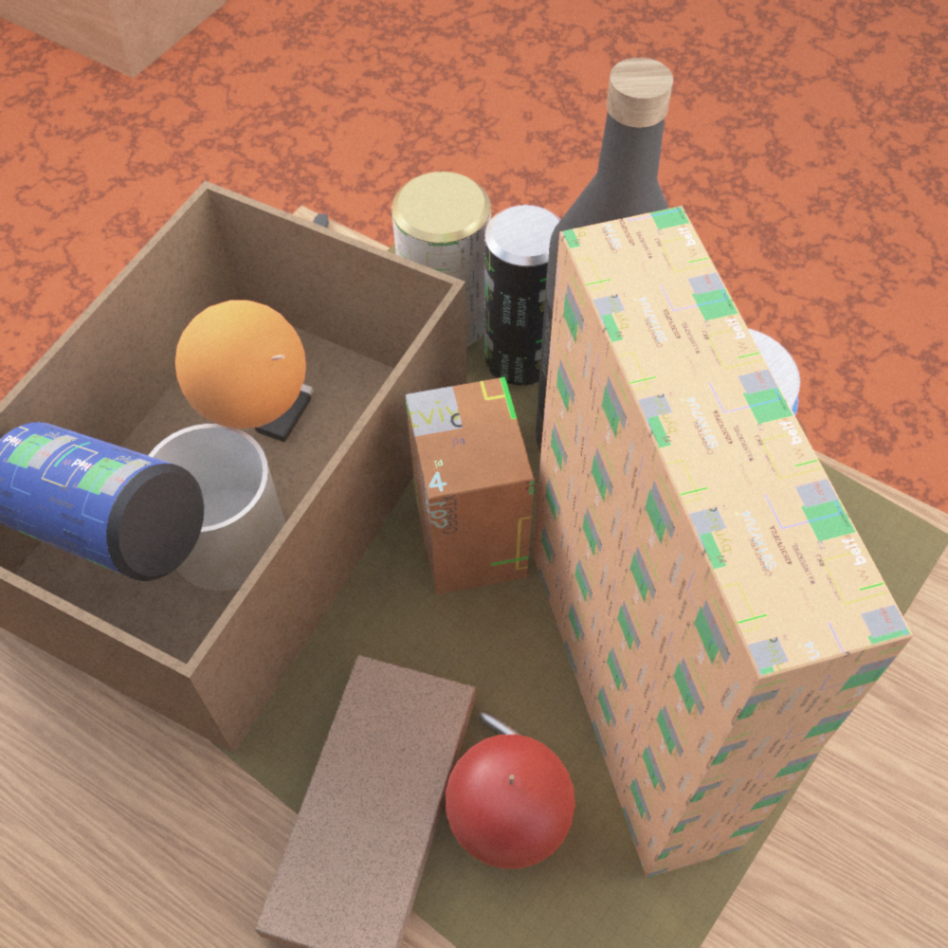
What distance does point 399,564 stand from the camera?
2.375 feet

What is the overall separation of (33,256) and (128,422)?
1.547m

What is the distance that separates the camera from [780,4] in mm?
2549

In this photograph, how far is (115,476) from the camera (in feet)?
1.910

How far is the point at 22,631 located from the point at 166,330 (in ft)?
0.742

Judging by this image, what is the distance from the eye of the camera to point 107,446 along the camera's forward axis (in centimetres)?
61.4

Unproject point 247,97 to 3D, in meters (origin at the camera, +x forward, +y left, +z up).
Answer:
(2.383, 0.491, 0.818)

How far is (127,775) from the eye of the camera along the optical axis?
65.1 centimetres

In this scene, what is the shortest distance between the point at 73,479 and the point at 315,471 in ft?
0.651

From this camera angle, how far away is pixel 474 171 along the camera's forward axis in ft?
7.402

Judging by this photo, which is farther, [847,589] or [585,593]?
[585,593]

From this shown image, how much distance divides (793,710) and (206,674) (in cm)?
30.6

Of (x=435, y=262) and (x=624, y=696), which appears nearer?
(x=624, y=696)

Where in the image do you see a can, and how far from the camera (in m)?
(99, 501), 0.577 m

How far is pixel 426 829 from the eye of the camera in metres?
0.611

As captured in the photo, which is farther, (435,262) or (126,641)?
(435,262)

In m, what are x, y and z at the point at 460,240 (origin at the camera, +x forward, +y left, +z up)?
(0.720, 0.009, 0.153)

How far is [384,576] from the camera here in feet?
2.360
